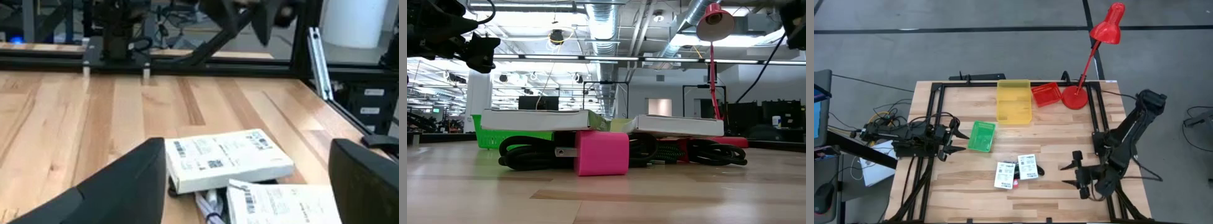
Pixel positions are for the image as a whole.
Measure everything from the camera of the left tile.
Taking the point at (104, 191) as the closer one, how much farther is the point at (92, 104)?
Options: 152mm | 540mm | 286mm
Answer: 540mm
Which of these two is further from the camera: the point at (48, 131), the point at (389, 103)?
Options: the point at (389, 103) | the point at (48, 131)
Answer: the point at (389, 103)
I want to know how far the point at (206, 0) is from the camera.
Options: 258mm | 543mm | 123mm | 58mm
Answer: 543mm
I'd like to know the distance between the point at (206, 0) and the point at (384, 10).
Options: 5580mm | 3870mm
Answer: 3870mm
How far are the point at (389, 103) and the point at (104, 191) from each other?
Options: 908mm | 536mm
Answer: 908mm
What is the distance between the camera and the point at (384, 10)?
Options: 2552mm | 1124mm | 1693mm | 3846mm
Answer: 3846mm
